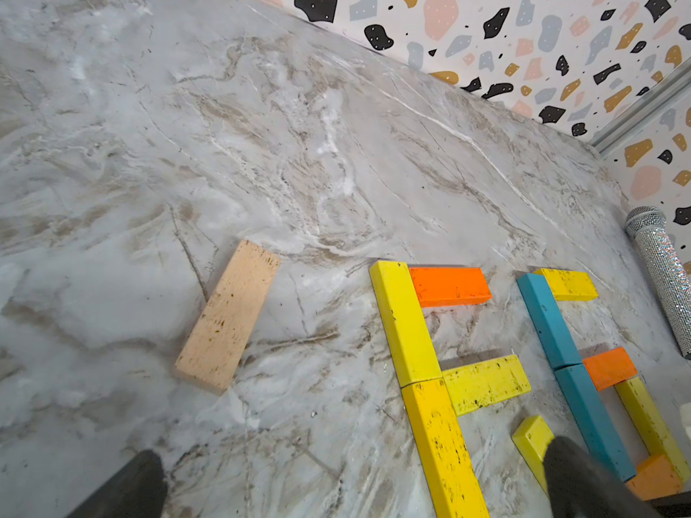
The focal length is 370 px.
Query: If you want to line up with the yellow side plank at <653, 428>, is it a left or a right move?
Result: Right.
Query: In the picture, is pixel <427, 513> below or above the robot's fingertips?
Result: Below.
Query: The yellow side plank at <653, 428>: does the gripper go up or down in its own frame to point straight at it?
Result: Down.
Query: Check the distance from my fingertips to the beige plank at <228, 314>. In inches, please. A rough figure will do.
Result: Approx. 5 in.
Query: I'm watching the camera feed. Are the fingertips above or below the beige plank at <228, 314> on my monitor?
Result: Below.
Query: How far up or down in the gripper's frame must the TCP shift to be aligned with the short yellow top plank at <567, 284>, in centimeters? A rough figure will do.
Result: 12 cm down.
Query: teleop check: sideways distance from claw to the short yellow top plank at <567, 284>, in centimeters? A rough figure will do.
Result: 25 cm to the right.
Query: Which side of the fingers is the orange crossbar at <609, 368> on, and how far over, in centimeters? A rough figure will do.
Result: 27 cm to the right.
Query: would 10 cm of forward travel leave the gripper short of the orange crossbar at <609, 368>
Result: Yes.
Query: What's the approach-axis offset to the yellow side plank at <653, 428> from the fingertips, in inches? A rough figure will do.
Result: Approx. 7 in.
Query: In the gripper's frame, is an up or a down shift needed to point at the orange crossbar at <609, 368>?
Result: Down.
